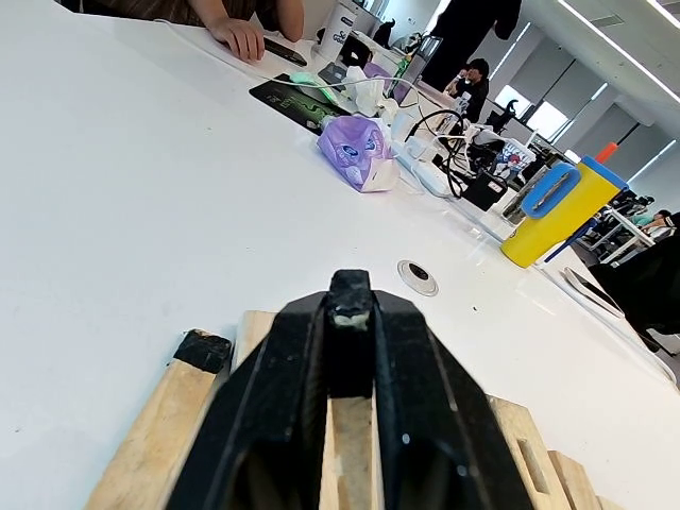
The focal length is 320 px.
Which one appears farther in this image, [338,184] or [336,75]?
[336,75]

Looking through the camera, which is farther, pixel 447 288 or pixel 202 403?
pixel 447 288

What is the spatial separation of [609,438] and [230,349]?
420 millimetres

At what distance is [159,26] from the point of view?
0.561m

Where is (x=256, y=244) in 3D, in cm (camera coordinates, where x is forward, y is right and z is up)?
(28.2, -7.9, 2.9)

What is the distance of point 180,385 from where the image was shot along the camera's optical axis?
0.528 ft

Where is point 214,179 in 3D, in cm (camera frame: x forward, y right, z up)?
(32.0, -13.2, 9.8)

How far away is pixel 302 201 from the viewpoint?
37.8 cm

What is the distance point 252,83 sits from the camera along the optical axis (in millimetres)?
597

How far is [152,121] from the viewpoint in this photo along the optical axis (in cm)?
33.4

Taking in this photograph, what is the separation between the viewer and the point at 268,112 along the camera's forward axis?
53.2cm

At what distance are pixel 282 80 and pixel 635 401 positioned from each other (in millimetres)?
864

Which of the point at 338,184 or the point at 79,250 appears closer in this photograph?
the point at 79,250

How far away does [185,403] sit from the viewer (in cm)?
15.6

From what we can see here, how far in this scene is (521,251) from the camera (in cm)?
62.4

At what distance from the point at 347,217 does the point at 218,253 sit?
0.647 feet

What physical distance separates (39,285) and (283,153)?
13.20 inches

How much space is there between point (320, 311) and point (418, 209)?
1.719 ft

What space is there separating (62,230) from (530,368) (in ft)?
1.469

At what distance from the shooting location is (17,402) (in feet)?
0.438

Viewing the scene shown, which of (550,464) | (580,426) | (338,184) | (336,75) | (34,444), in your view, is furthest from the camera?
(336,75)

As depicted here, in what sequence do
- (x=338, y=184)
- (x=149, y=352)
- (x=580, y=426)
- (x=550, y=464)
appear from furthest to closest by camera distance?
1. (x=338, y=184)
2. (x=580, y=426)
3. (x=550, y=464)
4. (x=149, y=352)

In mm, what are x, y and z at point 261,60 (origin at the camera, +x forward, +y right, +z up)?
(757, -199, 512)
